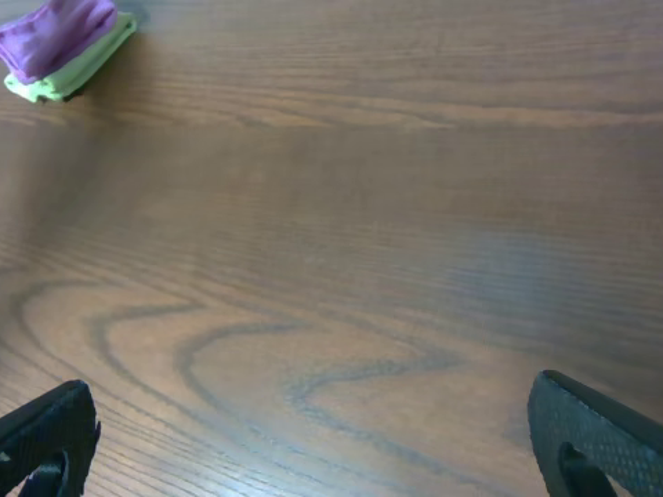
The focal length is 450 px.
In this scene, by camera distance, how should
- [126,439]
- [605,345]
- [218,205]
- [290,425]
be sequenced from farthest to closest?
[218,205]
[126,439]
[290,425]
[605,345]

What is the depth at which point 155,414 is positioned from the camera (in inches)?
12.66

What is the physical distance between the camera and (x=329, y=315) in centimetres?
31.8

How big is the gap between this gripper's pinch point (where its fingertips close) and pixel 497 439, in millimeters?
204

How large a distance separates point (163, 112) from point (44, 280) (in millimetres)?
212

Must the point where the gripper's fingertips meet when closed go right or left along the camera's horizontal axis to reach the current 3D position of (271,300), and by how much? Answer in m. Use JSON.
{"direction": "left", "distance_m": 0.039}

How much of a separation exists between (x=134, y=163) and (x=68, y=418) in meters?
0.417

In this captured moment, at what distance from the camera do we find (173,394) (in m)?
0.325

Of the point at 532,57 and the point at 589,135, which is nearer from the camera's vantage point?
the point at 589,135

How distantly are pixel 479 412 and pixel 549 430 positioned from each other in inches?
7.50

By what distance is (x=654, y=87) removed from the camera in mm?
325

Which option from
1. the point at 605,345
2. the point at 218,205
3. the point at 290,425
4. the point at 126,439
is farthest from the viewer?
the point at 218,205

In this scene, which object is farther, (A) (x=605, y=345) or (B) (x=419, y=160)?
(B) (x=419, y=160)

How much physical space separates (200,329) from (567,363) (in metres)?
0.248

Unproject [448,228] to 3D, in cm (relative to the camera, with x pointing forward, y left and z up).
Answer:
(32.2, -8.2, 1.4)

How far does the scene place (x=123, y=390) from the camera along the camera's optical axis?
13.33 inches

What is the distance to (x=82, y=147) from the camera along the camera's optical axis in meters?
0.491

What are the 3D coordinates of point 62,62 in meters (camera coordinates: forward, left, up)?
(0.516, 0.325, 0.225)

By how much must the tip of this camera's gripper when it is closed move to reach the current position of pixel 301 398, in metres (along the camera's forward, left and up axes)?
(0.203, 0.013, -0.065)

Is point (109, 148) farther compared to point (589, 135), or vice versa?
point (109, 148)

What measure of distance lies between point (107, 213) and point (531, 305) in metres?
0.382

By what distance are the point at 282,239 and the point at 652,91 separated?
283 mm

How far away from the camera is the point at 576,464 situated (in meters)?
0.085

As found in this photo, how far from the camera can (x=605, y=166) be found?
31.0cm

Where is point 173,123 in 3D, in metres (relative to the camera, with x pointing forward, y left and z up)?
(0.460, 0.167, 0.132)

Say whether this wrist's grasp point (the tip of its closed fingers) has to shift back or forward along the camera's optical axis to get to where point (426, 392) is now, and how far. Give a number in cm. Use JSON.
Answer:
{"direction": "forward", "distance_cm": 18.4}

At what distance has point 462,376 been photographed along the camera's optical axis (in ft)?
0.909
